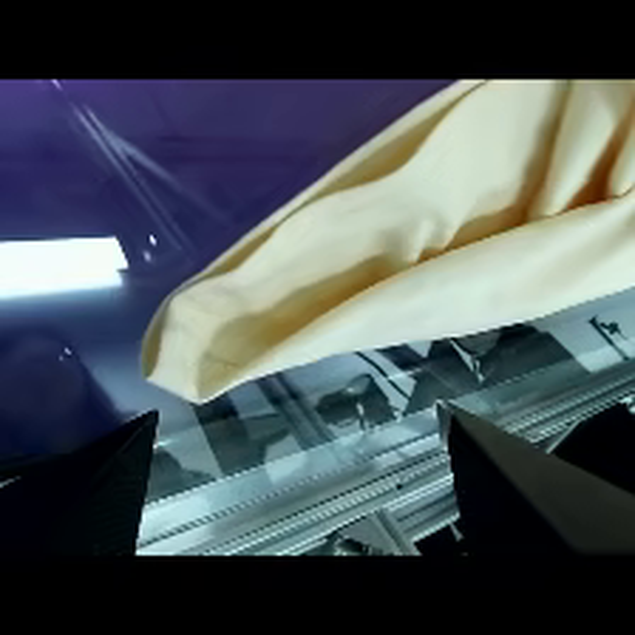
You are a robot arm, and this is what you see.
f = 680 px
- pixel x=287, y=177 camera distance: 21.4 cm
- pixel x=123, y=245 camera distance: 19.9 cm
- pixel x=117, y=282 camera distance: 20.9 cm
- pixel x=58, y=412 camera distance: 24.1 cm
